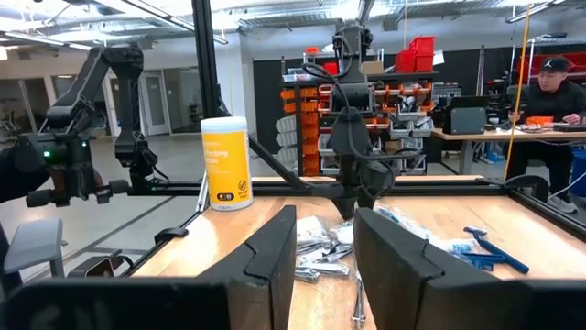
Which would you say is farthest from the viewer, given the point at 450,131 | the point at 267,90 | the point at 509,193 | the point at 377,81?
the point at 267,90

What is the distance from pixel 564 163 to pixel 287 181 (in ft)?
9.864

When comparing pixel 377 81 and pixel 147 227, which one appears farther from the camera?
pixel 147 227

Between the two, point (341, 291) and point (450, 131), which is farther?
point (450, 131)

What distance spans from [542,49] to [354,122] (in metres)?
5.308

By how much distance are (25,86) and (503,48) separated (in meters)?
7.967

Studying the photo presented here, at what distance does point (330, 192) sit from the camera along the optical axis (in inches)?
20.75

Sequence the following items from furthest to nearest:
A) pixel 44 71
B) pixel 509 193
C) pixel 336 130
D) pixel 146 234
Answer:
1. pixel 44 71
2. pixel 146 234
3. pixel 509 193
4. pixel 336 130

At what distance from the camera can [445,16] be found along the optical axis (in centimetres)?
473.1

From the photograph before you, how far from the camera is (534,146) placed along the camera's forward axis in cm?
256.6

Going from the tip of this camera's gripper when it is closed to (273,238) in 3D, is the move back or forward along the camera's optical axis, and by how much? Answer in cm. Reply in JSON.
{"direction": "back", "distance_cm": 3.2}

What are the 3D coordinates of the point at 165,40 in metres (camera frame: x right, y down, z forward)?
(-2.328, -2.252, 5.289)

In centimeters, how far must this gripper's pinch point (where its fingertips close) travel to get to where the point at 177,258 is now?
46.1

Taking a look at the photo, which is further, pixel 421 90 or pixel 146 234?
pixel 146 234

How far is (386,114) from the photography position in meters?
2.274

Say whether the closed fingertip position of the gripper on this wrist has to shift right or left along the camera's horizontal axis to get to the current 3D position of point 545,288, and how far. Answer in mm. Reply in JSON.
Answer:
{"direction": "right", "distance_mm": 18}

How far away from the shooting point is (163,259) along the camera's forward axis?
492mm

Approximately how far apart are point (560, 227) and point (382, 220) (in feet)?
2.113

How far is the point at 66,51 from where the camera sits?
520.5 centimetres

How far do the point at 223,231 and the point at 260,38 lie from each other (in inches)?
211.45

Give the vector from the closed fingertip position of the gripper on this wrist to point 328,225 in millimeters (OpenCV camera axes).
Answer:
(57, 100, 488)

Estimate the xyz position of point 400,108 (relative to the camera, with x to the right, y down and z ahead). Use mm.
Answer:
(799, -433, 2226)

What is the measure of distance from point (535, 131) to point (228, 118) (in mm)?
2441

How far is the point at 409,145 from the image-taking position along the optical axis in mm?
2227

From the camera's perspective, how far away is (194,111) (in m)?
5.532

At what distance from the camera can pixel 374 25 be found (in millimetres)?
4984

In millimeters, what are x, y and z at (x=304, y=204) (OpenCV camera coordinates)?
(24, 93, 715)
